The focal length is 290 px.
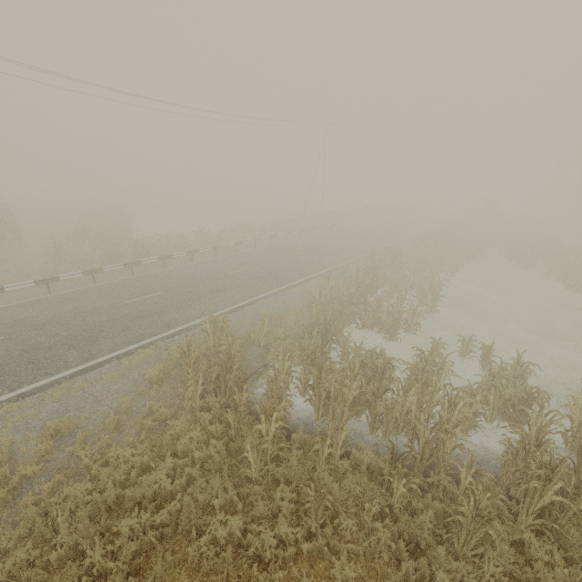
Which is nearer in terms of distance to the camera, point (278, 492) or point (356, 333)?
point (278, 492)

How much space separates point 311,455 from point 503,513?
3.93 m

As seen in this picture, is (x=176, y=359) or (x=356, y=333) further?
(x=356, y=333)

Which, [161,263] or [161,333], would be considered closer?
[161,333]

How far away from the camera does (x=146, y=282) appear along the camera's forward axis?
52.0 feet

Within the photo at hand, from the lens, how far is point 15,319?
37.9ft

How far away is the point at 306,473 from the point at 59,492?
16.6 feet

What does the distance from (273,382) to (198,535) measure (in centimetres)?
341

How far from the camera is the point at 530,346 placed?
43.2ft

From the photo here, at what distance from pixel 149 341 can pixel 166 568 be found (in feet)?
23.5

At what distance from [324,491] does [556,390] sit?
32.3ft

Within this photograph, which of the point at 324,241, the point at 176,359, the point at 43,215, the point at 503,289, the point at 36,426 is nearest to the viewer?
the point at 36,426

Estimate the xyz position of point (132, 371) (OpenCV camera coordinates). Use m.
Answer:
(-5.00, 2.53, 9.16)

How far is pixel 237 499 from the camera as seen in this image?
573 cm

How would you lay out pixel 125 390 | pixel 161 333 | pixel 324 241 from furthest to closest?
pixel 324 241, pixel 161 333, pixel 125 390

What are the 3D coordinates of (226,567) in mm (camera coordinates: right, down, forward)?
(-1044, 4509, 4738)

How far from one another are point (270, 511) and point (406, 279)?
45.6 feet

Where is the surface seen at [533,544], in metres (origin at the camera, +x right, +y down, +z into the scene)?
(4.35, 4.55, 5.22)

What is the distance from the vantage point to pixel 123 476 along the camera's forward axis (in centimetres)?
604

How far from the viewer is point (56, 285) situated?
1568 cm

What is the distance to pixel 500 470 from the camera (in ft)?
21.3
